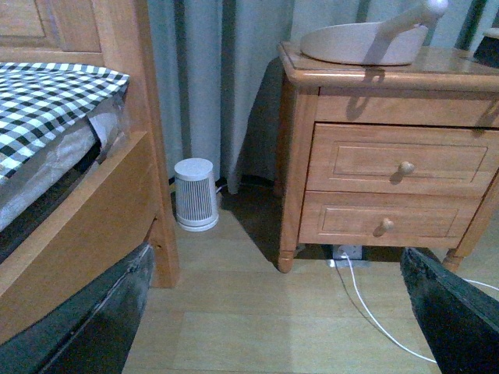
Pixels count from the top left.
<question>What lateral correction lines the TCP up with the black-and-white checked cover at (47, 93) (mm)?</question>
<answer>Roughly 249 millimetres left.</answer>
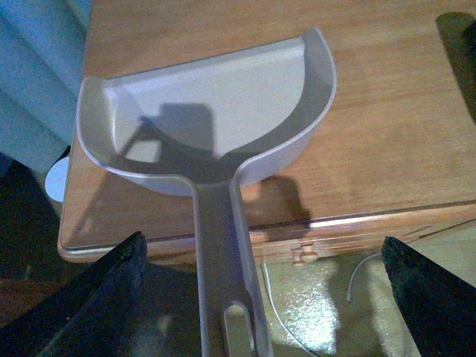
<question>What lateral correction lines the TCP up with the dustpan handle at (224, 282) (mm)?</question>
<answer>Roughly 16 millimetres left.</answer>
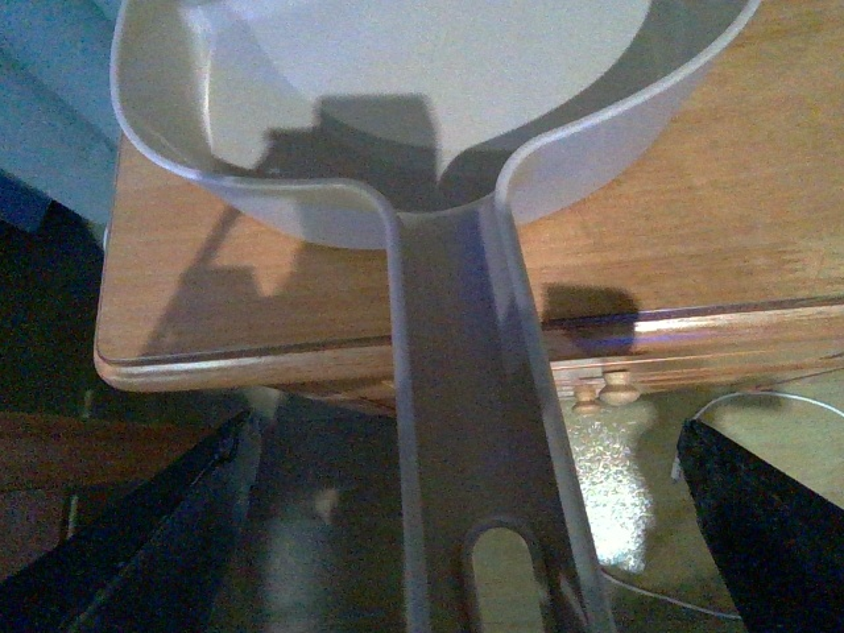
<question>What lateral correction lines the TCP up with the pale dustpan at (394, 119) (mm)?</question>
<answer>Roughly 19 millimetres left.</answer>
